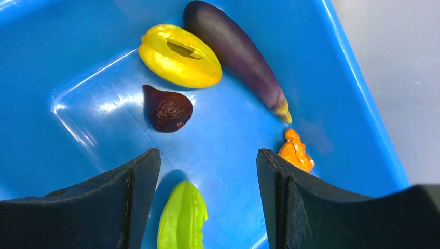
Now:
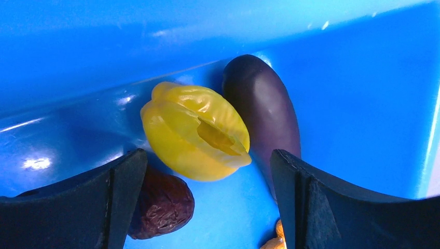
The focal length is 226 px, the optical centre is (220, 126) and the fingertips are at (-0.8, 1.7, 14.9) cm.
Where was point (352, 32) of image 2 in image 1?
out of view
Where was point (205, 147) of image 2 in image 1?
[177, 56]
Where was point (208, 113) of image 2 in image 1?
[171, 35]
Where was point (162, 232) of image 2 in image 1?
[171, 116]
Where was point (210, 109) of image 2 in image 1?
[172, 33]
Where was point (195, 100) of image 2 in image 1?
[163, 30]
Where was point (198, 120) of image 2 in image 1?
[165, 39]
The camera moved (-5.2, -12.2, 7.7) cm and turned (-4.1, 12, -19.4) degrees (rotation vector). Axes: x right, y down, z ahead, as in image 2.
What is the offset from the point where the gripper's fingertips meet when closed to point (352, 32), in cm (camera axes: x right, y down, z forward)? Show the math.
In image 1: out of view, so can't triangulate
Estimated depth ≈ 15.6 cm
Right of the camera = (x − centre x) × depth ÷ focal length = (352 − 220) × 15.6 ÷ 226 = 9.1 cm
Down from the camera = (y − centre y) × depth ÷ focal length = (32 − 126) × 15.6 ÷ 226 = -6.5 cm
Offset = (right, down, depth) − fingertips = (9.1, -6.5, 15.6) − (-0.8, 1.7, 14.9) = (9.9, -8.2, 0.7) cm
Between the fingers? no
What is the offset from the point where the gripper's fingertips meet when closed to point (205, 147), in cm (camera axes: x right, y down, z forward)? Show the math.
In image 1: (177, 56)
Lens distortion: small
With the camera's turn undone = (177, 56) rotated by (4.1, -12, 19.4) degrees = (156, 14)
Shift in y = 14 − 147 = -133 px
Pixels from centre = 14 − 126 = -112 px
Depth = (focal length × move down − pixels from centre × move ahead) ÷ shift = (226 × (-12.2) − (-112) × 7.7) ÷ (-133) = (-2757.2 − (-862.4)) ÷ (-133) = -1894.8 ÷ (-133) = 14.2 cm
Right of the camera = (x − centre x) × depth ÷ focal length = (205 − 220) × 14.2 ÷ 226 = -0.9 cm
Down from the camera = (y − centre y) × depth ÷ focal length = (147 − 126) × 14.2 ÷ 226 = 1.3 cm
Offset = (right, down, depth) − fingertips = (-0.9, 1.3, 14.2) − (-0.8, 1.7, 14.9) = (-0.1, -0.4, -0.7) cm
Between the fingers? yes
